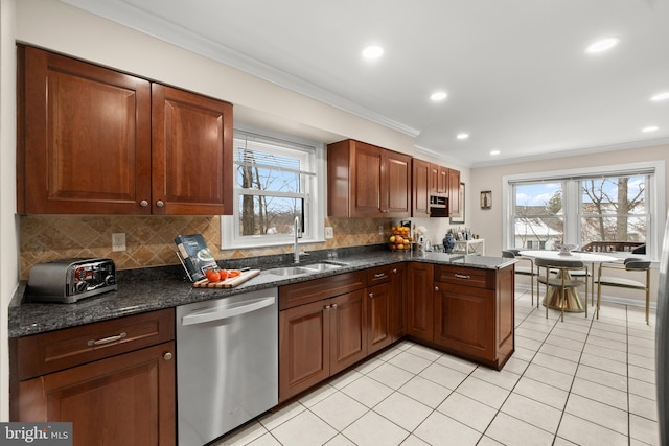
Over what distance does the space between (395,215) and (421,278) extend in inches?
33.7

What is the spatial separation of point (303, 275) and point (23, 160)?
1611 mm

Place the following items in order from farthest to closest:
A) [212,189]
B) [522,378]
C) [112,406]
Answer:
[522,378] > [212,189] > [112,406]

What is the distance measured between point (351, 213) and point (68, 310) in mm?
2224

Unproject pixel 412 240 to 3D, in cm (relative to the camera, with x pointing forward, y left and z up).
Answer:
(396, -104, -24)

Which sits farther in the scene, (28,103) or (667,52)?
(667,52)

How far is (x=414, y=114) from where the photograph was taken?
10.9 feet

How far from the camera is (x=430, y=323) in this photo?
2969 mm

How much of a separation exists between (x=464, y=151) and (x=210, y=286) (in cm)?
478

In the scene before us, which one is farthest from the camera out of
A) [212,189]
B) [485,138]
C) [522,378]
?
[485,138]

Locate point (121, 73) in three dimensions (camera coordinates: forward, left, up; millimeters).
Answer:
(1678, 1204, 846)

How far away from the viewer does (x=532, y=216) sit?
17.9 feet

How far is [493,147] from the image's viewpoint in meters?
4.79

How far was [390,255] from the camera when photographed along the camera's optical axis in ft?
11.0

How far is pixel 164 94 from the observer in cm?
182

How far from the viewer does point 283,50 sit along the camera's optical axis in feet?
6.89

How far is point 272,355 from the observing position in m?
1.97

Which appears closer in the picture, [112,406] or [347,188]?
[112,406]

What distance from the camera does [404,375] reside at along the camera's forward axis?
2539 millimetres

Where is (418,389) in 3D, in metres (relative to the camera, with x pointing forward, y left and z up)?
(2.34, -0.66, -1.31)

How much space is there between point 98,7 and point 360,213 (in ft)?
7.85

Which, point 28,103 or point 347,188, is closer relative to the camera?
point 28,103

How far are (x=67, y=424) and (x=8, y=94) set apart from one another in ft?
4.60
